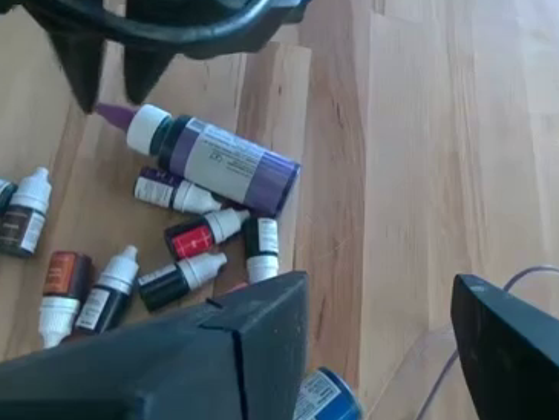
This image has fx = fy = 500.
(1) Estimate the camera's range to the point at (325, 318).
Solution: 29.3 cm
(2) Say the depth of the point at (276, 8).
Solution: 20.0 cm
(3) Relative to the camera, is the point at (204, 144) farther off than the point at (210, 98)? (yes/no)
Solution: No
(4) Estimate how far from the lens the point at (29, 134) is.
Solution: 30.7 cm
(5) How far apart are the point at (204, 144) and the point at (29, 134) in real space, point to point?
Solution: 10.6 cm
(6) How far do you reckon the point at (279, 267) is from the point at (325, 318)?
Solution: 4.1 cm
